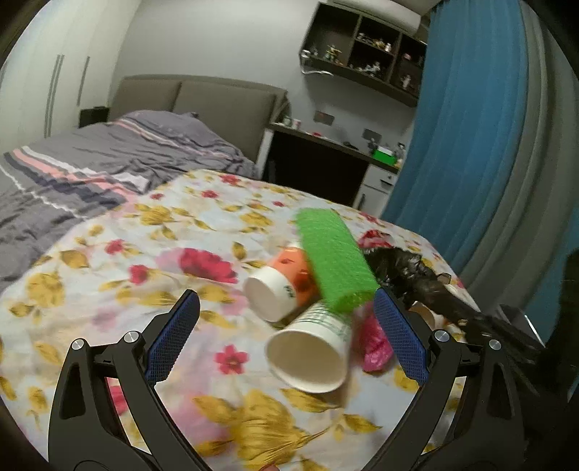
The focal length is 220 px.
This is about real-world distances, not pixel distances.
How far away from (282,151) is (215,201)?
132.1cm

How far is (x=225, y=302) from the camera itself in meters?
0.221

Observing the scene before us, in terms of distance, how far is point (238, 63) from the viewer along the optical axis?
59.55 inches

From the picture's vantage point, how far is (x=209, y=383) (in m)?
0.138

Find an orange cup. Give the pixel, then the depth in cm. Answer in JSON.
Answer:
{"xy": [286, 279], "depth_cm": 20.5}

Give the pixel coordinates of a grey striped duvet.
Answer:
(91, 174)

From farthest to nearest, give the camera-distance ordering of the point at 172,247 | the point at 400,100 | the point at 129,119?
the point at 400,100 > the point at 129,119 > the point at 172,247

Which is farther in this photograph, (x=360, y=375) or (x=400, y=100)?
(x=400, y=100)

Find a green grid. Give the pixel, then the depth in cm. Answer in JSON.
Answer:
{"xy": [311, 348], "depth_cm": 14.6}

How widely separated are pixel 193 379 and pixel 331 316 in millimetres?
127

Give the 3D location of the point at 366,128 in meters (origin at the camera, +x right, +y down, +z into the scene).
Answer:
(0.698, -0.910, 1.718)

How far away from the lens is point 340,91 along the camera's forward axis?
62.67 inches

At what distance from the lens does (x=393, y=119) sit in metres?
1.640

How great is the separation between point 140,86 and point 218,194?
2.072 meters

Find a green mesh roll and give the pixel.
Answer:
(335, 259)

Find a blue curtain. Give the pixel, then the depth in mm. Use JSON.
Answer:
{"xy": [463, 145], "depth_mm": 688}

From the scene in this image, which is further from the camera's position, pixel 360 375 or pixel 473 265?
pixel 473 265

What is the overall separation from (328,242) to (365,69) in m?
1.796

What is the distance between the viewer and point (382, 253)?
23.0cm

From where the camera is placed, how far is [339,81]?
5.082ft

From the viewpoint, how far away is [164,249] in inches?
10.22

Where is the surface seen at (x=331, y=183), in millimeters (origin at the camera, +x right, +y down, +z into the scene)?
(320, -349, 1560)

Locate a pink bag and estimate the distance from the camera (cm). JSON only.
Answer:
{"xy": [375, 342], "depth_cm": 19.2}
